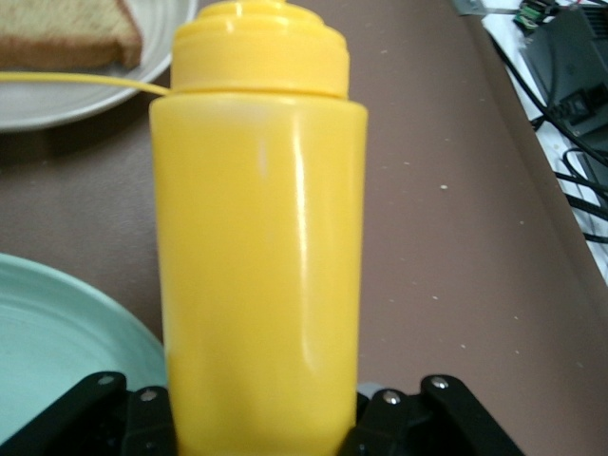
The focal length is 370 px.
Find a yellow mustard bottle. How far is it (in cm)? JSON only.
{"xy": [258, 130], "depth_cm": 7.1}
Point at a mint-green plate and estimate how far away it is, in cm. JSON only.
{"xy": [64, 332], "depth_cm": 14.6}
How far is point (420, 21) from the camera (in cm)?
32.3
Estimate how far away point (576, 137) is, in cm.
35.9
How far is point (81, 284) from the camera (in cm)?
14.5
